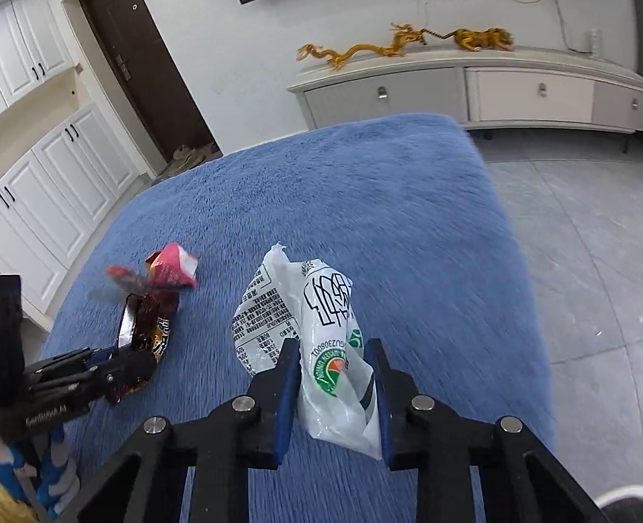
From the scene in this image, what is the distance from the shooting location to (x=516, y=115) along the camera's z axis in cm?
87.5

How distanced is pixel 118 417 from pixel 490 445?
26.0cm

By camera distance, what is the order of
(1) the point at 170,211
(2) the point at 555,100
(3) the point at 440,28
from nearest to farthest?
(1) the point at 170,211
(2) the point at 555,100
(3) the point at 440,28

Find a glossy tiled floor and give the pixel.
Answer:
(624, 275)

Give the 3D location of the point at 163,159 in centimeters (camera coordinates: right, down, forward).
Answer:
(-143.7, -93.2, 230.2)

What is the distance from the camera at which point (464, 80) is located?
83.2 cm

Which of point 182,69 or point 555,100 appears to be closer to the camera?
point 555,100

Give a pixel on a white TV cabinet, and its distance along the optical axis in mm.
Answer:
(480, 92), 854 mm

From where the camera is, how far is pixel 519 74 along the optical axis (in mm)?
748

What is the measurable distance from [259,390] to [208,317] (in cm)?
14.5

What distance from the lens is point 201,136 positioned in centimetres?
211.4

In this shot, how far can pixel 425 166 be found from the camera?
254 mm

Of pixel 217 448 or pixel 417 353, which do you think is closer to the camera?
pixel 217 448

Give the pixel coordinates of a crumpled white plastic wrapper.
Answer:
[298, 308]

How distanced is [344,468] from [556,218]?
97.3cm

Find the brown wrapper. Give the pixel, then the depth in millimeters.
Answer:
(144, 328), 189 millimeters

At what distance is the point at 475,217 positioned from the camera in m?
0.20

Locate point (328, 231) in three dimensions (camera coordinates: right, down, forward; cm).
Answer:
(0.6, -2.3, 23.5)

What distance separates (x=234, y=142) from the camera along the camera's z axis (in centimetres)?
151.1

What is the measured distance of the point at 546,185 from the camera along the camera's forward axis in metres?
0.82

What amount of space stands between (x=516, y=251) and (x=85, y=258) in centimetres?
239.8
